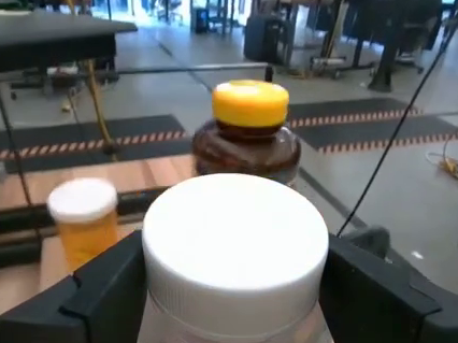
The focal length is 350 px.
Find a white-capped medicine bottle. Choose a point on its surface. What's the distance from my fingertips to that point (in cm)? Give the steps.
Where the fingertips would meet: pixel (234, 243), depth ≈ 10.9 cm
White-capped medicine bottle: pixel (234, 241), depth ≈ 8.7 cm
Forward = object depth − fingertip depth = 8.7 − 10.9 = -2.2 cm
Right of the fingertips ≈ -0.2 cm
Down from the fingertips ≈ -0.4 cm
Distance = √(forward² + right² + down²) = √((-2.2)² + (-0.2)² + (-0.4)²) = 2.2 cm
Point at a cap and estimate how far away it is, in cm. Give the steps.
Location: (181, 310)
Opposite edges: (145, 256), (326, 256)
Span in pixels = 326 − 145 = 181 px
Real span ≈ 4.4 cm
Distance from the camera = focal length × real span / span in pixels = 350 × 4.4 / 181 = 8.5 cm
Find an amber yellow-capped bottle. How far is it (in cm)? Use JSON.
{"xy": [248, 133], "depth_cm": 20.9}
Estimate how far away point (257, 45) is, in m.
4.170
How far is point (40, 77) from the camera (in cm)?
363.1
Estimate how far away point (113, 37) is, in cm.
74.0
